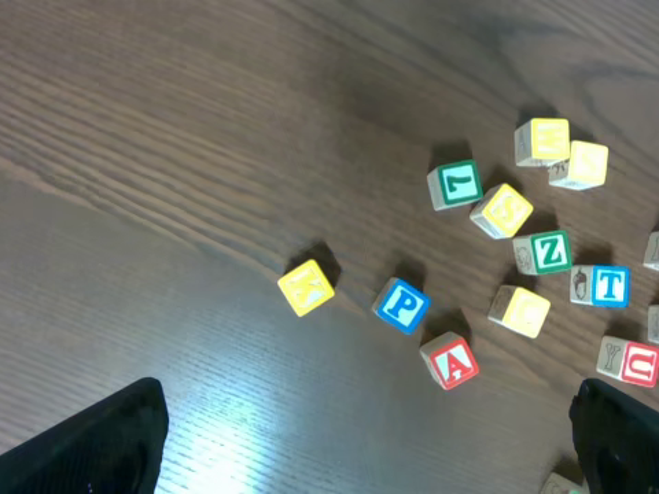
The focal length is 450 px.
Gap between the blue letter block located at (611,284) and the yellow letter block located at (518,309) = 34 mm
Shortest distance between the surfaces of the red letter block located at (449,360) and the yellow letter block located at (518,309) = 29 mm
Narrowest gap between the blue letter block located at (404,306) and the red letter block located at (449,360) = 20 mm
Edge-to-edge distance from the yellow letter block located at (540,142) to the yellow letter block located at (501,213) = 29 mm
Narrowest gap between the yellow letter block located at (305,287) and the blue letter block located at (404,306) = 32 mm
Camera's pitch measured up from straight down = 3 degrees
